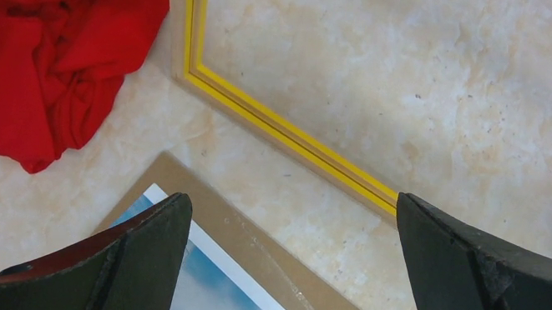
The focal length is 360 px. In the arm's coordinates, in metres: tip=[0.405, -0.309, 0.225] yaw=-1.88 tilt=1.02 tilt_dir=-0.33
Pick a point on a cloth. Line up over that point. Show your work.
Cloth: at (32, 43)
Where the gripper would land: (283, 203)
Error right in the picture ≈ -0.205 m
Error up in the picture ≈ 0.126 m
Picture right, in the arm's axes = (cos(yaw), sin(yaw)) = (cos(-1.88), sin(-1.88)) = (-0.304, -0.953)
Picture up, in the arm's axes = (-sin(yaw), cos(yaw)) = (0.953, -0.304)
Move = error right × picture right + error up × picture up = -0.205 × (-0.304, -0.953) + 0.126 × (0.953, -0.304) = (0.182, 0.157) m
New position = tip + move = (0.405, -0.309) + (0.182, 0.157) = (0.587, -0.152) m
Length of the move = √(0.182² + 0.157²) = 0.240 m
Lined up to begin with (within 0.02 m)? 0.240 ≥ 0.02, so no
